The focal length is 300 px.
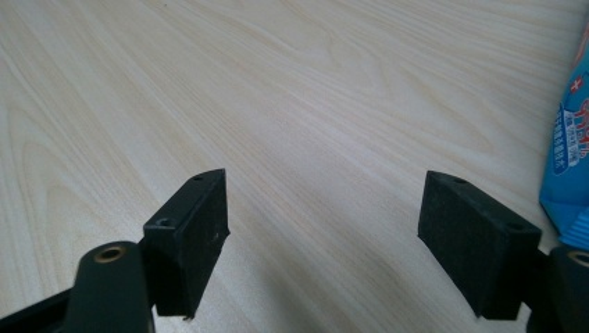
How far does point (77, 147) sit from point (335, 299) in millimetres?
160

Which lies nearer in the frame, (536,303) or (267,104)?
(536,303)

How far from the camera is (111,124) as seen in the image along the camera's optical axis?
17.6 cm

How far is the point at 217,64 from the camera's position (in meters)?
0.197

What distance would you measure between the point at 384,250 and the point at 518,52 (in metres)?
0.152

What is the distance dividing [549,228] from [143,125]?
20.3cm

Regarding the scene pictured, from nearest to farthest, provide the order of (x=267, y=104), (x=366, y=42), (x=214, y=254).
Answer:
(x=214, y=254), (x=267, y=104), (x=366, y=42)

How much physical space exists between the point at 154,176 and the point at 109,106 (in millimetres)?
69

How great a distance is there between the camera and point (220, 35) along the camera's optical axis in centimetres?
21.5

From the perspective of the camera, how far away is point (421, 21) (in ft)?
0.666

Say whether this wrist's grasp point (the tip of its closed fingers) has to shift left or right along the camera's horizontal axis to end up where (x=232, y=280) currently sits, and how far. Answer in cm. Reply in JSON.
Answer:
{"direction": "left", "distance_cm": 3.4}

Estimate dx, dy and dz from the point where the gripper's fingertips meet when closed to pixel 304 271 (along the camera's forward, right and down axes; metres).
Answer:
(0.009, -0.004, 0.036)

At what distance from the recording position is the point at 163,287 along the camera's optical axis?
0.067 m

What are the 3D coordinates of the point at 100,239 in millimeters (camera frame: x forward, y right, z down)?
(137, -88, 33)

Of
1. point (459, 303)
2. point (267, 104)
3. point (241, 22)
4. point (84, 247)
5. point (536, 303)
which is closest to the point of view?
point (536, 303)

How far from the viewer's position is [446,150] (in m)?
0.146

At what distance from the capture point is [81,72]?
205 millimetres

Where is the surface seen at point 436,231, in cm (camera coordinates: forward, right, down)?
(8.8, 4.2, 1.9)

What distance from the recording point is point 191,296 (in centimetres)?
6.9

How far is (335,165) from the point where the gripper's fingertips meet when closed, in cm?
3.7

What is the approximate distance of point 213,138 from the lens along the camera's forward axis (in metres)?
0.163

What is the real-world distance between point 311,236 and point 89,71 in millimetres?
192

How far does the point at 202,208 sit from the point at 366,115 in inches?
4.45

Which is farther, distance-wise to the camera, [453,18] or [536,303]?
[453,18]

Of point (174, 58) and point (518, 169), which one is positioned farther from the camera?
point (174, 58)

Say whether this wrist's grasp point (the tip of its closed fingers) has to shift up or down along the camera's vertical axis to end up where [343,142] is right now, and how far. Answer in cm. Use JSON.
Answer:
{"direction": "up", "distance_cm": 1.9}

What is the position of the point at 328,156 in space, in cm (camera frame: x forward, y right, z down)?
(15.0, 1.7, -0.5)
